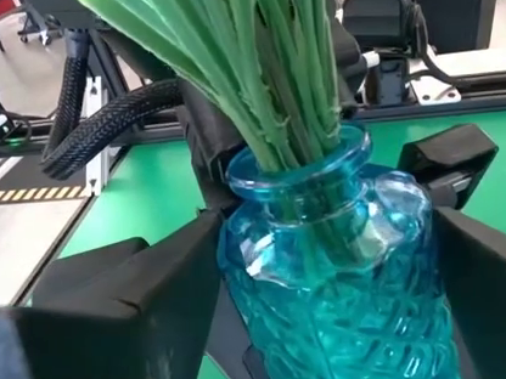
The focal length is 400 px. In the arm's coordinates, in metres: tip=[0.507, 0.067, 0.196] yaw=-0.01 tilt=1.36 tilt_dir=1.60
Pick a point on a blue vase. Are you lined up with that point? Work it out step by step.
Blue vase: pixel (329, 269)
Going straight down, the gripper lands at: (324, 230)
Gap right in the picture ≈ 0.000 m
Gap up in the picture ≈ -0.023 m
Picture right, in the arm's axes = (cos(yaw), sin(yaw)) = (cos(-0.01), sin(-0.01)) = (1.000, -0.010)
Picture up, in the arm's axes = (-sin(yaw), cos(yaw)) = (0.010, 1.000)
Move = gap right × picture right + gap up × picture up = 0.000 × (1.000, -0.010) + (-0.023) × (0.010, 1.000) = (0.000, -0.023) m
Goal = tip + move = (0.507, 0.067) + (0.000, -0.023) = (0.507, 0.044) m
Length of the move = √(0.000² + (-0.023)²) = 0.023 m
Lined up (within 0.02 m)? 0.023 ≥ 0.02, so no
